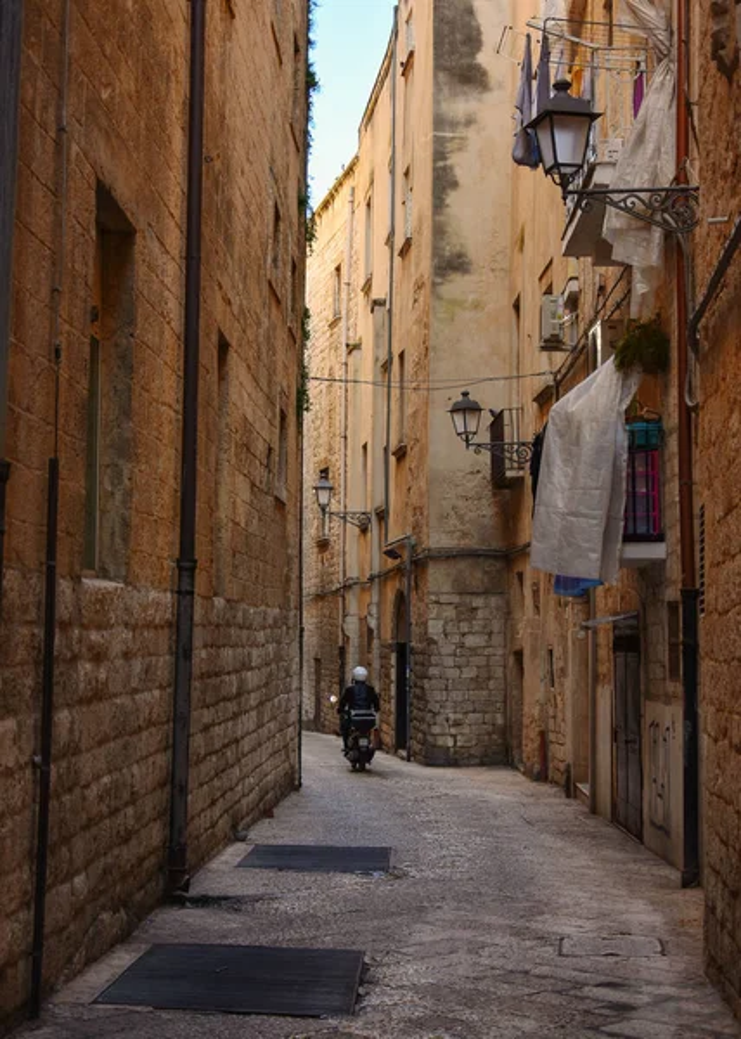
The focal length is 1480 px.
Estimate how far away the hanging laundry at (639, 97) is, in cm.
1256.2
